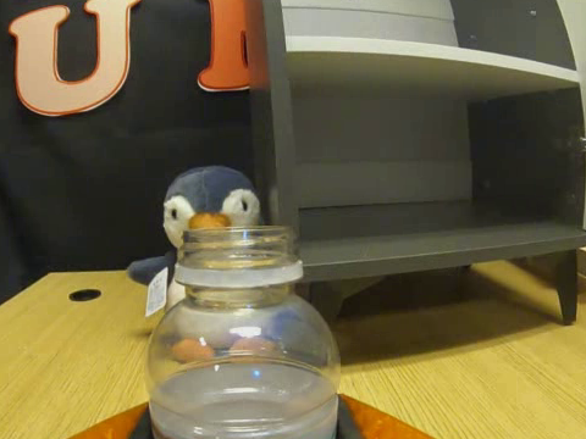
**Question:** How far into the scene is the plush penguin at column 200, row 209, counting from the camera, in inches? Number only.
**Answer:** 15.0

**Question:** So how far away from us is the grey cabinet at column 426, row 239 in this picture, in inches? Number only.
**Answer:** 15.8

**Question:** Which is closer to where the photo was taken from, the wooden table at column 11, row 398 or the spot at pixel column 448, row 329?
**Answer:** wooden table at column 11, row 398

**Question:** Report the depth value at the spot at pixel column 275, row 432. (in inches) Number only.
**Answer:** 3.6

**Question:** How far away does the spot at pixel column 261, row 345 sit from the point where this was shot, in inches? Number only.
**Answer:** 4.0

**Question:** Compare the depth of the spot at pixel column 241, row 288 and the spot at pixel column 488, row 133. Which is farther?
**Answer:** spot at pixel column 488, row 133

